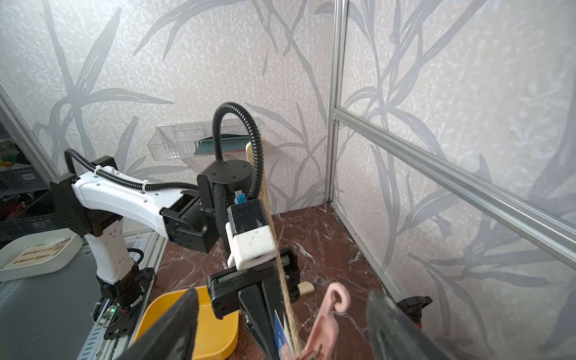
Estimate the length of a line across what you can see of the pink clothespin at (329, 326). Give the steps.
Physical span ≈ 1.4 cm
Edge pixels: (315, 320), (338, 330)
Span in the image = √((338 − 315)² + (330 − 320)²) = 25 px
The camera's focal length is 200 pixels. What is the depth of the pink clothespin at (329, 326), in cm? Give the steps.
Depth = focal length × physical span ÷ span in the image = 200 × 1.4 ÷ 25 = 11.2 cm
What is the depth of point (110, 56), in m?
0.590
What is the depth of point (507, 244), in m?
0.327
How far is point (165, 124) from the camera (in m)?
0.706
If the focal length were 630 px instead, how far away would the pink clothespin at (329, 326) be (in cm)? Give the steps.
Depth = focal length × physical span ÷ span in the image = 630 × 1.4 ÷ 25 = 35.3 cm
